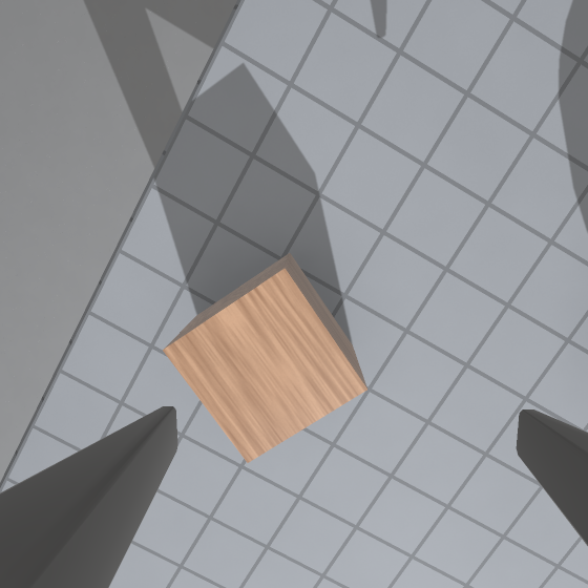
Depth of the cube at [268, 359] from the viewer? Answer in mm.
162 mm.
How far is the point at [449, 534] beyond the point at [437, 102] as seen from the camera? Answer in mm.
39 mm.
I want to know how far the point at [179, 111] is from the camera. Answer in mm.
1041 mm.
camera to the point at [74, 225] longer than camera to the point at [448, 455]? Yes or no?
Yes.
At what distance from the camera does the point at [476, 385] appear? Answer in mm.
218 mm.
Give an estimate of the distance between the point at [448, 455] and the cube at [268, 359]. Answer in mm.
120 mm.
